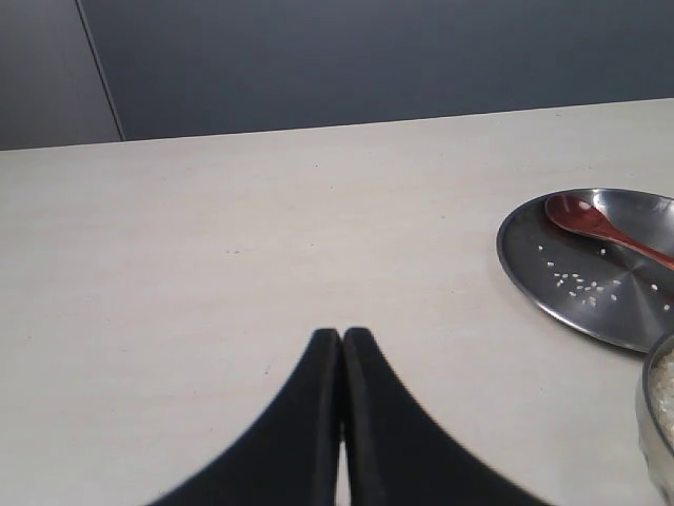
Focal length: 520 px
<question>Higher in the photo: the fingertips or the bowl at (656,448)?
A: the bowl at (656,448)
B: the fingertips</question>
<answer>B: the fingertips</answer>
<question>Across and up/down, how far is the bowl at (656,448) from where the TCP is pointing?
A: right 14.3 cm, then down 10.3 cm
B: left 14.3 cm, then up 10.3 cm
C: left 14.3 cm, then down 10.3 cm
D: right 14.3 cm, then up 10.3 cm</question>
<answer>A: right 14.3 cm, then down 10.3 cm</answer>
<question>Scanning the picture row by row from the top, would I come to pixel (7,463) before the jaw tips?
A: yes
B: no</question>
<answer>B: no</answer>
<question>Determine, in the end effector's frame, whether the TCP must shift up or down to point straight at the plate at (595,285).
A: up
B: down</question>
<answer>B: down</answer>
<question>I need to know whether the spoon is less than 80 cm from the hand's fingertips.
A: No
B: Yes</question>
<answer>B: Yes</answer>
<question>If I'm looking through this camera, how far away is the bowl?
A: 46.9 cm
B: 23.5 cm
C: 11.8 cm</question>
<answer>B: 23.5 cm</answer>
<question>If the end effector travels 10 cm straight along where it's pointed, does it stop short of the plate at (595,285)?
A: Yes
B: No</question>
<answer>A: Yes</answer>
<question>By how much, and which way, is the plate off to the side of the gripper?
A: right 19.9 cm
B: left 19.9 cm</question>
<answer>A: right 19.9 cm</answer>
